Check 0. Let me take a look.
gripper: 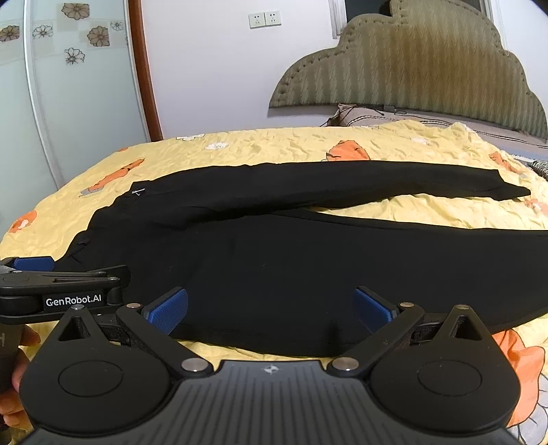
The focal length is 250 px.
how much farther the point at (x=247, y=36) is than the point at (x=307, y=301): 90.6 cm
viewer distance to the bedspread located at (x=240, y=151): 61.3 cm
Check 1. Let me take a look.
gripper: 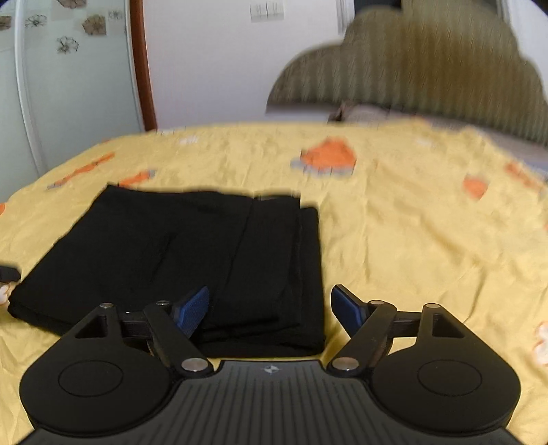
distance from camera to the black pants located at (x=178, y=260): 19.0 cm
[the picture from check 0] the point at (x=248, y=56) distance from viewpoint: 119.6 cm
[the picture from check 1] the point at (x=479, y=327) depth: 13.1 cm
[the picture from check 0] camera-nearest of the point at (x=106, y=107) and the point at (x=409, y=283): the point at (x=409, y=283)
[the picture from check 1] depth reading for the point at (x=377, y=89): 109.2 cm
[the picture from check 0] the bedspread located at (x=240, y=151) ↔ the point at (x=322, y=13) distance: 112.8 cm
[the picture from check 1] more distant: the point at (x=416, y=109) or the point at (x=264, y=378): the point at (x=416, y=109)
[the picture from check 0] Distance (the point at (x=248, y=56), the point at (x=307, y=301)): 144.0 cm
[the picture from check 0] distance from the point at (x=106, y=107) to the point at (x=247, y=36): 87.3 cm
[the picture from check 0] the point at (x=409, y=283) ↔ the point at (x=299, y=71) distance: 133.7 cm
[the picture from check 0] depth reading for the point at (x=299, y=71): 119.3 cm
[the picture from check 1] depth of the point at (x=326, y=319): 16.0 cm
